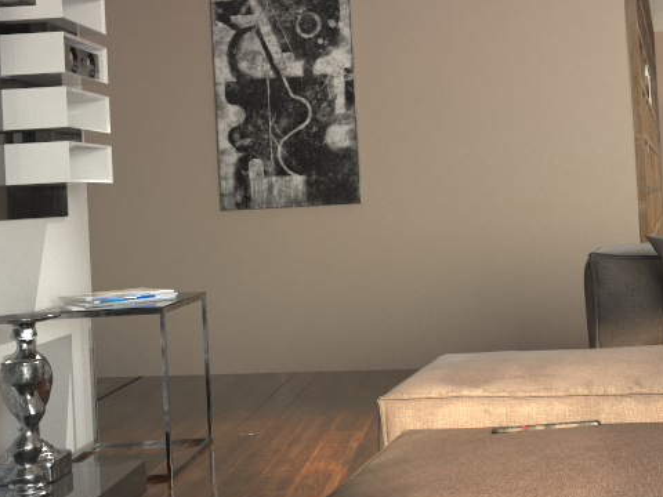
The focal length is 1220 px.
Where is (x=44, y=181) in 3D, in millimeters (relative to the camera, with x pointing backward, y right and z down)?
(-4096, -932, -224)

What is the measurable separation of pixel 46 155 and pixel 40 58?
318 millimetres

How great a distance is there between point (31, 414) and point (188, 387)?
2672mm

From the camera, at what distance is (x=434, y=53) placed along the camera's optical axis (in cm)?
611

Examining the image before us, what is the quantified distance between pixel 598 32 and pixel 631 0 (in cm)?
37

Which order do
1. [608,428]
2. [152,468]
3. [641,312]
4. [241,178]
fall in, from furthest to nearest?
[241,178] > [152,468] > [641,312] > [608,428]

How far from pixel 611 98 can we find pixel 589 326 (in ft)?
7.93

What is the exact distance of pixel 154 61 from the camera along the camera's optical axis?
6.55 meters

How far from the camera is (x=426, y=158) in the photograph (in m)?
6.15

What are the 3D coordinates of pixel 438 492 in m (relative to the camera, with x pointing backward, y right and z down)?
(-1.89, 0.17, 0.37)

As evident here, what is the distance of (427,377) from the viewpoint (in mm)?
3232

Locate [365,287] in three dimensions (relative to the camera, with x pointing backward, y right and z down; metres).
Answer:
(-6.28, 0.18, 0.20)

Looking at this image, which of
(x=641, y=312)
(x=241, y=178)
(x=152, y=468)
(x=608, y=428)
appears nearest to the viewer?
(x=608, y=428)

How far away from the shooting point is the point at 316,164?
6286mm

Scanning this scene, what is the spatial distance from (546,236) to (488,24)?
1109mm

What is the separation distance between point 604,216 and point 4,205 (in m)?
3.01

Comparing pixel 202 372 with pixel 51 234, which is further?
pixel 202 372

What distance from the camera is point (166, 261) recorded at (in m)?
6.58

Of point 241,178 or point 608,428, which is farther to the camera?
point 241,178

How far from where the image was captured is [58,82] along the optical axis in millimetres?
4378

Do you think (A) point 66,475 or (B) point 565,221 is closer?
(A) point 66,475

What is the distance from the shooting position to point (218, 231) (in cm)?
649

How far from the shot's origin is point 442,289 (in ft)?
20.2
